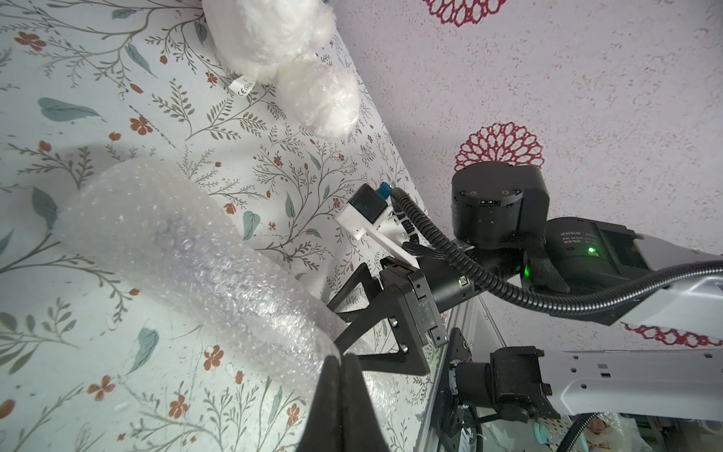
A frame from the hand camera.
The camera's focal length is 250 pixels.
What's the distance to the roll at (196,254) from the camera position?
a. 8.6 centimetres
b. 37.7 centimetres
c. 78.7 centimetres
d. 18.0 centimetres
d
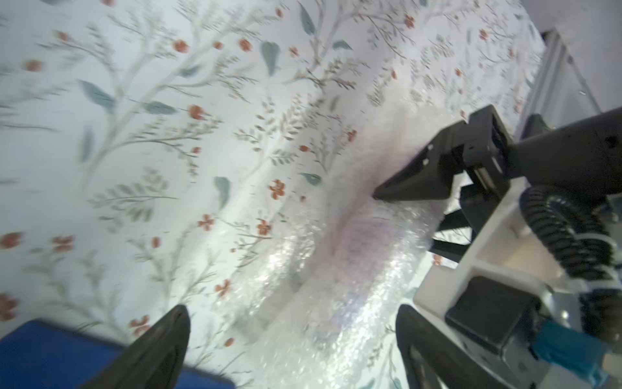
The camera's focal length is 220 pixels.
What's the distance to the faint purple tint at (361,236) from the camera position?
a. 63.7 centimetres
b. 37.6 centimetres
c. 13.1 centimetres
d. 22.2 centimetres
d
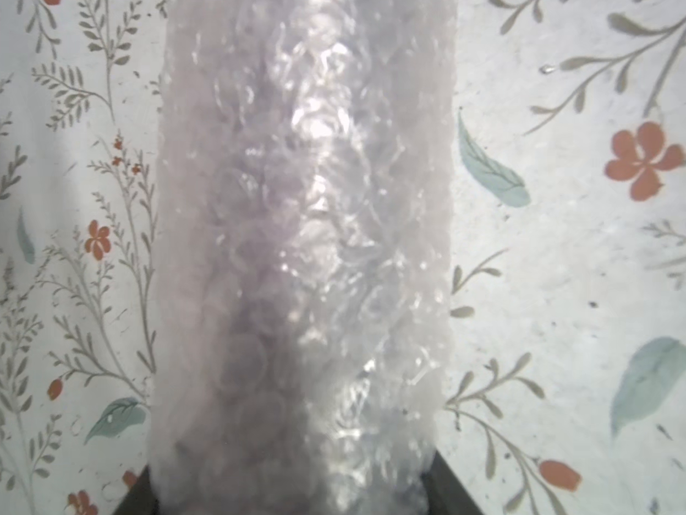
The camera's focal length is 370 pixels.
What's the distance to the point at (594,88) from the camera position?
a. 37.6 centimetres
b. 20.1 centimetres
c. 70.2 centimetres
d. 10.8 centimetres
d
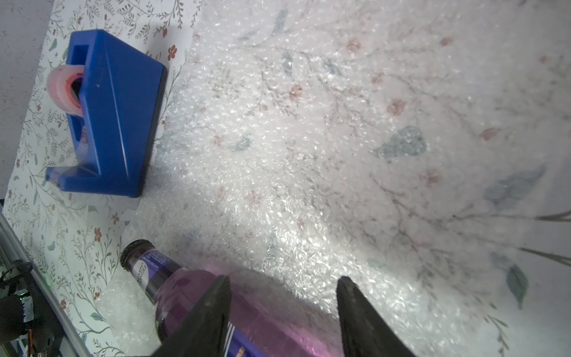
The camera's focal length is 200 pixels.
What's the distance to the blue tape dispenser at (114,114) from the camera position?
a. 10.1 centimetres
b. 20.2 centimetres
b
